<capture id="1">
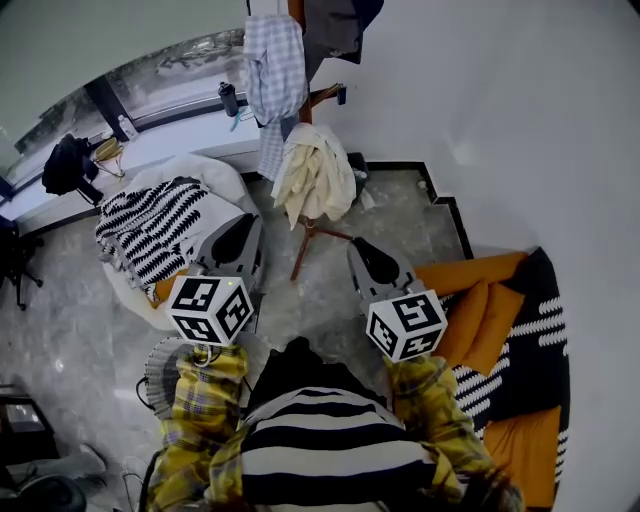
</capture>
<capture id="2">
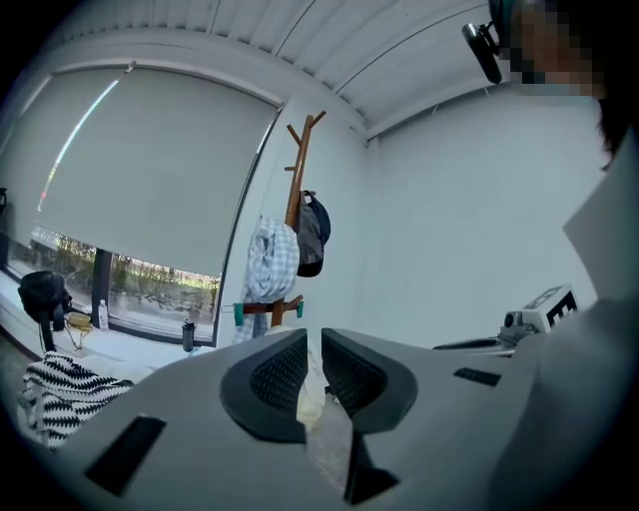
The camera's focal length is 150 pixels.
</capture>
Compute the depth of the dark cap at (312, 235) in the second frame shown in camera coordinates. 45.0 centimetres
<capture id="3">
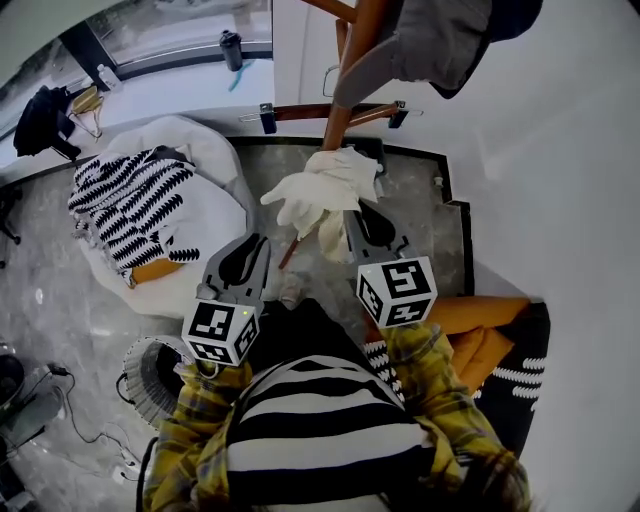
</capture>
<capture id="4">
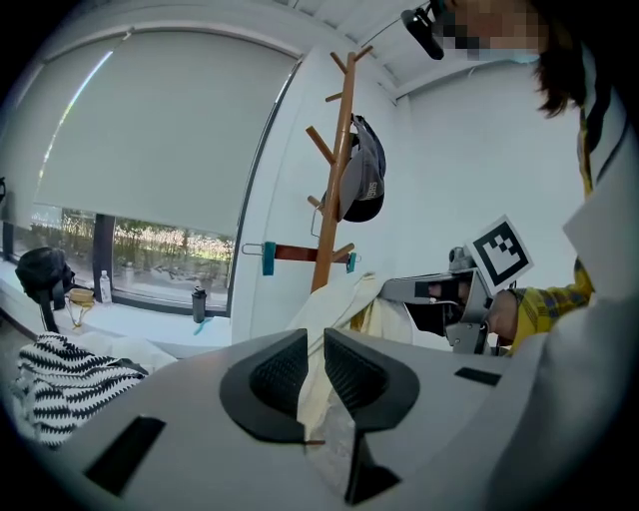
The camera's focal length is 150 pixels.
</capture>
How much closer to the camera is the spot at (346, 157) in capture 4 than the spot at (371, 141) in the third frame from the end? 117.2 centimetres
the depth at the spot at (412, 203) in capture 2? 105.1 centimetres
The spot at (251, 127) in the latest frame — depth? 71.8 centimetres
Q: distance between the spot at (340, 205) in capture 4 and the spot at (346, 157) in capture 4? 11.6 centimetres
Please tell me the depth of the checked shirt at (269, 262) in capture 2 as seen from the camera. 33.3 centimetres
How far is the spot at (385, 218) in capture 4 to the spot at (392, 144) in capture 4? 71.6 centimetres
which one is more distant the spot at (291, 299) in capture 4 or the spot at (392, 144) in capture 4 the spot at (392, 144) in capture 4
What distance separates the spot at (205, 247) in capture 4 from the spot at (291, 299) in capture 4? 61.7 centimetres
